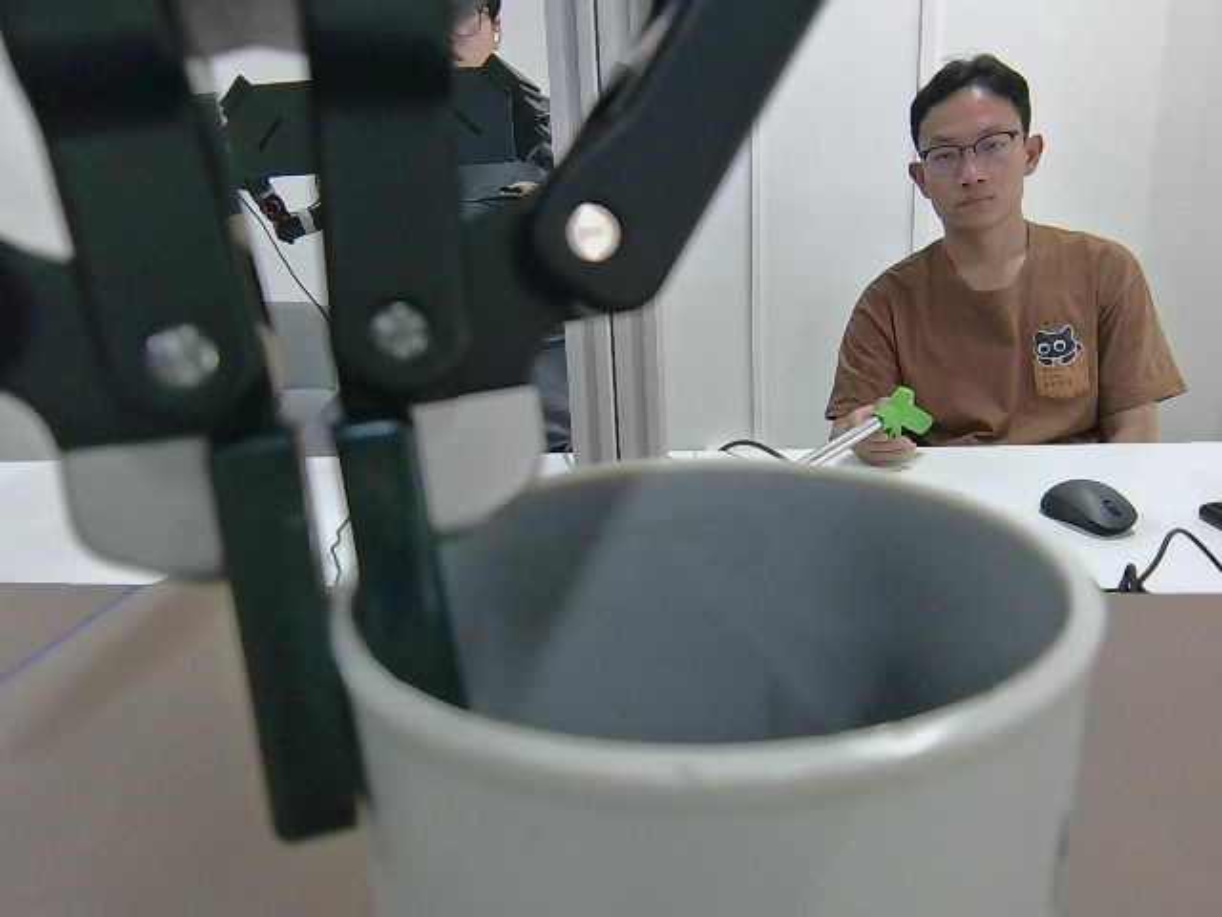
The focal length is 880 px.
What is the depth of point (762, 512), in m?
0.140
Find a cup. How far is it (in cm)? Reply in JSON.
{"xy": [770, 688], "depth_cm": 14.2}
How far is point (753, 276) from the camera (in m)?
2.426
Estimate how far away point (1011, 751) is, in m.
0.076
